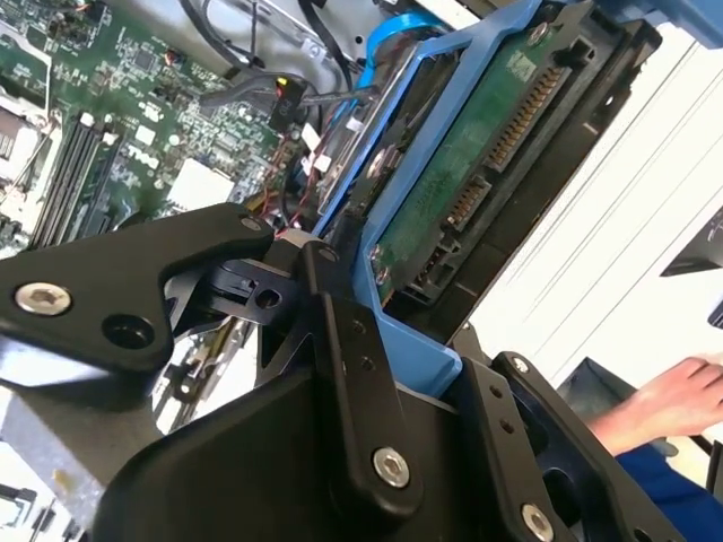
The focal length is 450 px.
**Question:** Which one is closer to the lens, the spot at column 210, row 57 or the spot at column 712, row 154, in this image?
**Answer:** spot at column 210, row 57

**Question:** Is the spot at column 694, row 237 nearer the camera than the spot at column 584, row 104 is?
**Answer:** Nope

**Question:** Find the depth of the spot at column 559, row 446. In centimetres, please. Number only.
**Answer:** 10.0

